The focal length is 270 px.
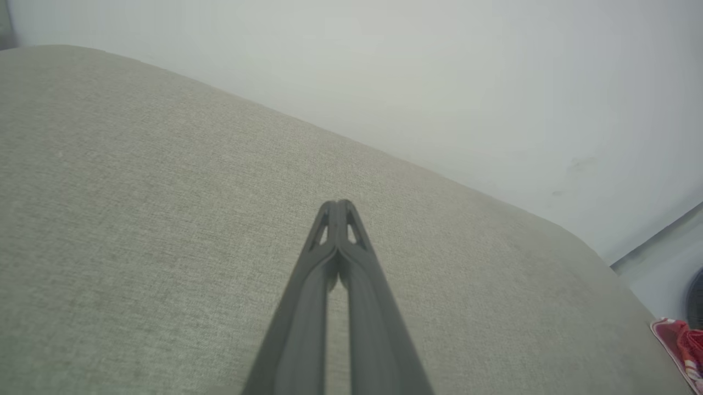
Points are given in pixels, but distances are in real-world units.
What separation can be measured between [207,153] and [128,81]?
6.77 inches

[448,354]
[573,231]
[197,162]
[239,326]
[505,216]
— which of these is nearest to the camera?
[239,326]

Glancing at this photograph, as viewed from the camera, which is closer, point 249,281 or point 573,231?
point 249,281

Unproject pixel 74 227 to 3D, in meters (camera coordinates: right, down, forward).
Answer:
(-0.177, 0.025, 0.164)

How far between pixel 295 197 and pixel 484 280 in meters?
0.23

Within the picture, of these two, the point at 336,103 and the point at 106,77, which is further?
the point at 336,103

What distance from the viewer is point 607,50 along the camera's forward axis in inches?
22.33

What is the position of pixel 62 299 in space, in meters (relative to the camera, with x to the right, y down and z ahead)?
(-0.156, 0.060, 0.135)

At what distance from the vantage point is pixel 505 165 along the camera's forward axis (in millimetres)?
731

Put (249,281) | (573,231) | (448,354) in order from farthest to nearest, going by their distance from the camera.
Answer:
(573,231) > (448,354) > (249,281)

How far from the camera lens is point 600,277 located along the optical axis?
44.7 centimetres

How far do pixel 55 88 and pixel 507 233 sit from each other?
59.1cm

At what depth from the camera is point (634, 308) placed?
1.378 ft

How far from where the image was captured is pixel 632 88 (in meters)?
0.61

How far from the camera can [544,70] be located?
1.936 ft

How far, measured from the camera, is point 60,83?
266 mm

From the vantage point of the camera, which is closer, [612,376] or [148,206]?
[148,206]

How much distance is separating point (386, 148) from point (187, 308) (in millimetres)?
582

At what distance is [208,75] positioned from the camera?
578 millimetres

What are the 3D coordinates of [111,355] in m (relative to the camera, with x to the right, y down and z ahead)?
(-0.122, 0.085, 0.129)

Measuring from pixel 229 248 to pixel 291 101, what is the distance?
481mm

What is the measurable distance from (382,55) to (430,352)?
0.54 meters

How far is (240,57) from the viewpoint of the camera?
0.56 meters
